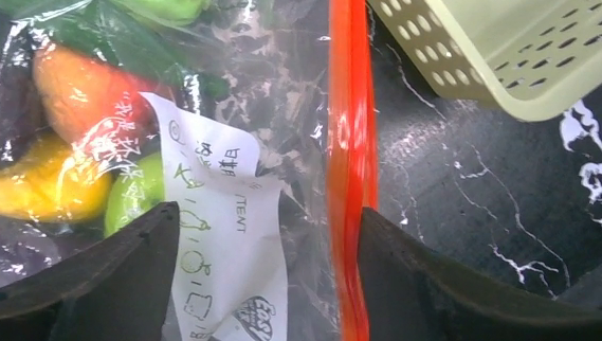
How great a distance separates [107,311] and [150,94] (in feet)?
0.366

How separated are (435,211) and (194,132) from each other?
161mm

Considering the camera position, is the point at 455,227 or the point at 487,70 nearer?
the point at 487,70

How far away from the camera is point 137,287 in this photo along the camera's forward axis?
4.04 inches

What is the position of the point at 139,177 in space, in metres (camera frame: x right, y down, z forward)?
(-0.067, 0.003, 0.186)

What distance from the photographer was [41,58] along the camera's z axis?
0.567 ft

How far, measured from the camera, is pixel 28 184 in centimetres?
19.8

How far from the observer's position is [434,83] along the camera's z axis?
9.74 inches

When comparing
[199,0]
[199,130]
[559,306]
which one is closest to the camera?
[559,306]

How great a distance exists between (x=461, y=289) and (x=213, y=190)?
0.356 feet

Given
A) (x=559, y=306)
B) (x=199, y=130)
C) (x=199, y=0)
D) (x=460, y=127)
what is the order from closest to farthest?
(x=559, y=306) → (x=199, y=130) → (x=199, y=0) → (x=460, y=127)

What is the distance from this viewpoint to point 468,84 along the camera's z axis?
0.207m

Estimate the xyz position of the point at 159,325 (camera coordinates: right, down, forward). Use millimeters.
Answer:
(-39, 43, 124)

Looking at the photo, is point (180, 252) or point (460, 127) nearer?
point (180, 252)

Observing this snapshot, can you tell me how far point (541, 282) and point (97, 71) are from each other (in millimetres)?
270

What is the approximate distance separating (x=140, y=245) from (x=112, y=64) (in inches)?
3.90

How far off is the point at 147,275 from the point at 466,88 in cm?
16.6

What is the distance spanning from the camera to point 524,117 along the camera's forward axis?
0.182 m

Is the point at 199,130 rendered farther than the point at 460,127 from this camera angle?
No

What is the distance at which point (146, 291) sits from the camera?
11.1 centimetres

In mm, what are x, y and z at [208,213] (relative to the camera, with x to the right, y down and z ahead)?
(-35, 16, 172)

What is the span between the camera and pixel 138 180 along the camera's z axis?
0.609 feet

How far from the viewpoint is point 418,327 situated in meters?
0.088
